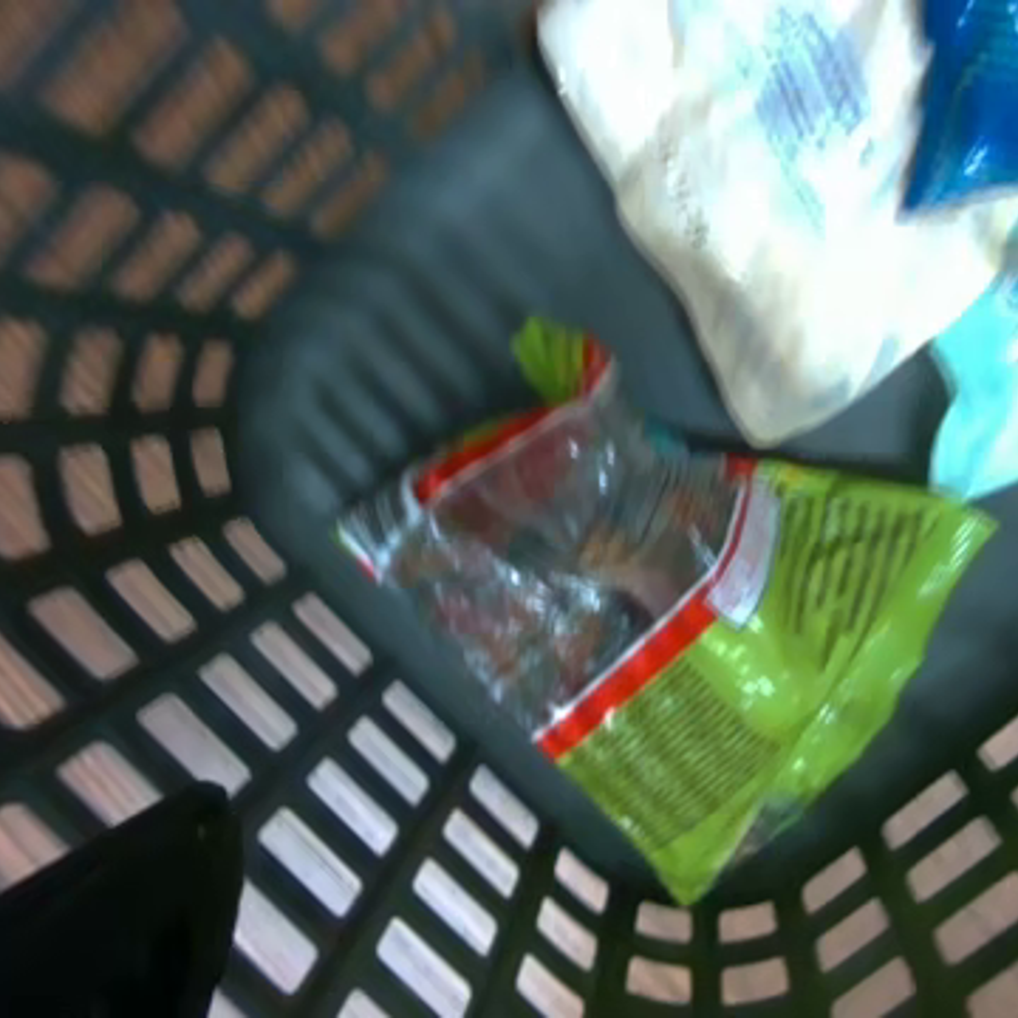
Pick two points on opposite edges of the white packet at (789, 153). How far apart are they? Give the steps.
True size ≈ 8.0 cm
Edge pixels: (634, 241), (920, 80)
Apparent size = √((920 − 634)² + (241 − 80)²) = 328 px
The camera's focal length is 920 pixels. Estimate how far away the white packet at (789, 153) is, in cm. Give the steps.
Depth = focal length × true size ÷ apparent size = 920 × 8.0 ÷ 328 = 22.4 cm
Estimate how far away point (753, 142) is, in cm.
21.9
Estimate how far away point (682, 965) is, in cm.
25.6
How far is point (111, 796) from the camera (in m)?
0.17
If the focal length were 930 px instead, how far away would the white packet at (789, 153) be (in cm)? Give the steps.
Depth = focal length × true size ÷ apparent size = 930 × 8.0 ÷ 328 = 22.7 cm
